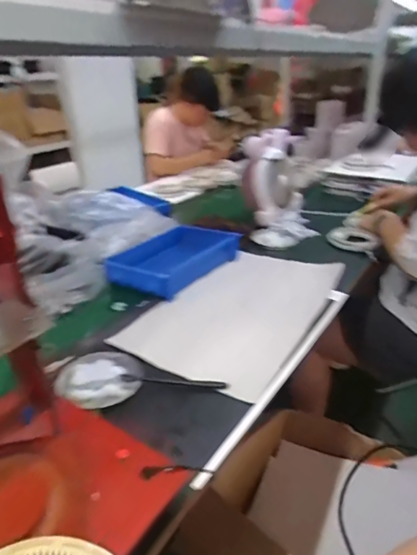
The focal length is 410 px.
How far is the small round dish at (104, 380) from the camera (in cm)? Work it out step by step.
Edge pixels: (54, 389), (144, 371)
Real size ~ 15.2 cm
Size in the image = sqrt((144 - 54)**2 + (389 - 371)**2) = 92 px
Depth = focal length * real size / size in the image = 410 * 15.2 / 92 = 67.7 cm
